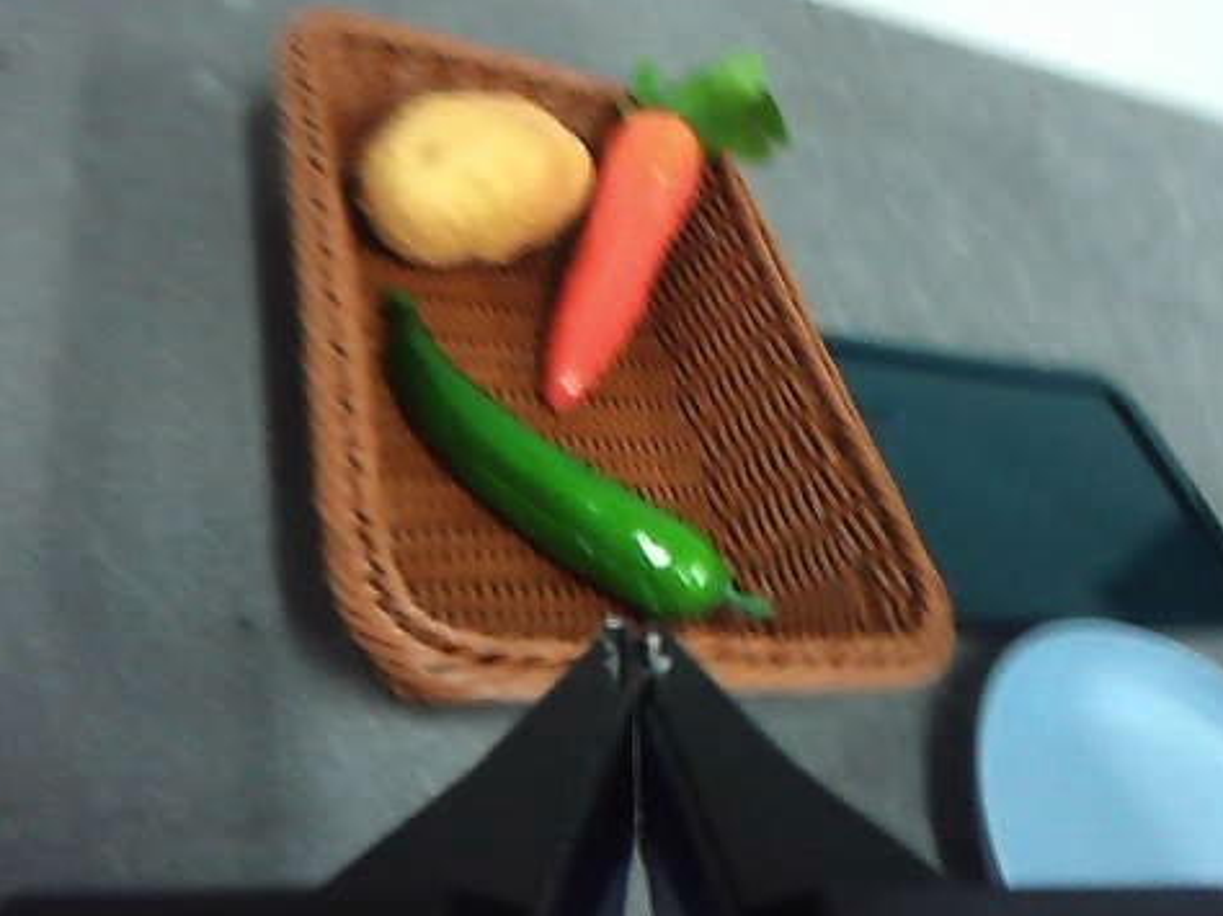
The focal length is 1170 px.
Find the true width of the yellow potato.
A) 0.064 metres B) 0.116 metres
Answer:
A
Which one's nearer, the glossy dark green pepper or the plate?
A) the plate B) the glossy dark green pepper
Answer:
B
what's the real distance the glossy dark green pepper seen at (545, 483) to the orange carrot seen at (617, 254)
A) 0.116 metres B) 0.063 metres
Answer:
A
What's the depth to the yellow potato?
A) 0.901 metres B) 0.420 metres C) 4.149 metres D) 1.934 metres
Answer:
B
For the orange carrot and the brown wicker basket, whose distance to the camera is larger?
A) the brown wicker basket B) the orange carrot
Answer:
B
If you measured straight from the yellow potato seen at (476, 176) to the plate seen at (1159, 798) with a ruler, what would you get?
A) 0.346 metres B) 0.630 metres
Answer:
A
